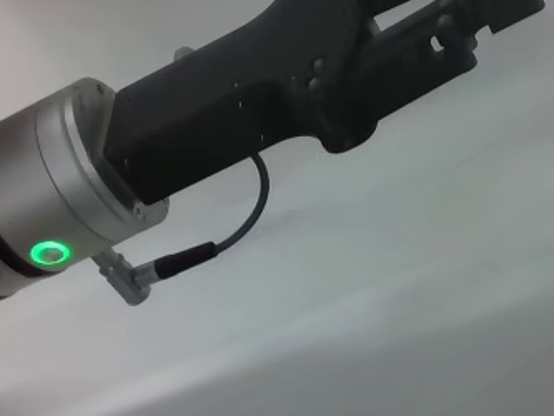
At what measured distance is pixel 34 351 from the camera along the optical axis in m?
0.480

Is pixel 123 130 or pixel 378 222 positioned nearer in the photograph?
pixel 123 130

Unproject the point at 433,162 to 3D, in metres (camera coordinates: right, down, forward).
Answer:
(0.071, -0.021, 0.454)

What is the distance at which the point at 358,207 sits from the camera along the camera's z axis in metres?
0.456

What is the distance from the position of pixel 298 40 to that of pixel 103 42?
13.04 inches

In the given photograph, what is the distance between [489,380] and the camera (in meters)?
0.380

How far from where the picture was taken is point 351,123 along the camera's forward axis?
0.296 metres

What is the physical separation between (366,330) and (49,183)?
16.0cm

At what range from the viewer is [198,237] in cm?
48.2

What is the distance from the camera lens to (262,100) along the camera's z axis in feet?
0.975

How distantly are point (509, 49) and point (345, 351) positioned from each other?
0.563ft

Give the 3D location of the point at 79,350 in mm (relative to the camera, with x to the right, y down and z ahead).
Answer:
(-90, 65, 470)

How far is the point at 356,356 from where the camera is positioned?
41.0cm

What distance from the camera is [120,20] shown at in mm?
611

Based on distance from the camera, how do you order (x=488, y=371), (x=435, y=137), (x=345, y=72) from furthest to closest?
(x=435, y=137) > (x=488, y=371) > (x=345, y=72)

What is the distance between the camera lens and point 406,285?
0.420 m

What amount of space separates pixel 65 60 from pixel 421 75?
361mm

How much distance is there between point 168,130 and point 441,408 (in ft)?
0.519

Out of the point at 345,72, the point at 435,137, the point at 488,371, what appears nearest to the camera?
the point at 345,72

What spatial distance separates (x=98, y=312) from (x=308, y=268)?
0.104 m

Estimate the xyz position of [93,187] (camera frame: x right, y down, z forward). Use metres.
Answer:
(-0.055, -0.006, 0.308)

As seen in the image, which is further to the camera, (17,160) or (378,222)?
(378,222)

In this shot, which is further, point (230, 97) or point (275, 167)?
point (275, 167)
